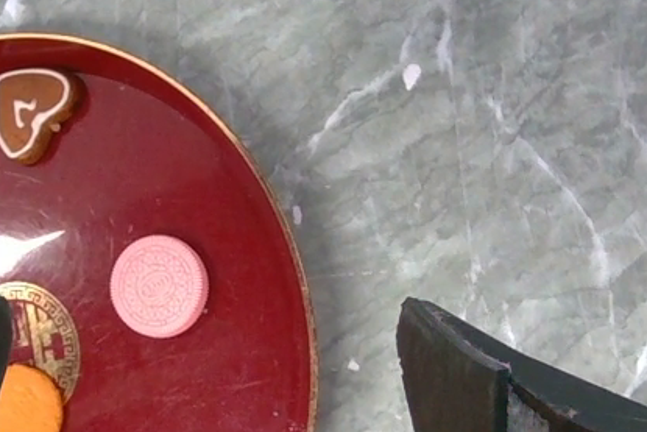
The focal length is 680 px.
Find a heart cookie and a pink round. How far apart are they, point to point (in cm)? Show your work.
Heart cookie: at (35, 92), depth ≈ 32.4 cm
Pink round: at (159, 275), depth ≈ 29.9 cm
Difference in the image plane ≈ 10.6 cm
Depth difference = 32.4 − 29.9 = 2.5 cm
Total distance = √(difference in the image plane² + depth difference²) = √(10.6² + 2.5²) = 10.9 cm
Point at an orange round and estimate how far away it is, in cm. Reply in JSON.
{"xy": [25, 420], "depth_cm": 31.3}
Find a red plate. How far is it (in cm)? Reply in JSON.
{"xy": [186, 404], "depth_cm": 29.7}
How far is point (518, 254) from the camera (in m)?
0.26
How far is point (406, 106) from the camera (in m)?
0.28
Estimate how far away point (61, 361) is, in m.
0.32
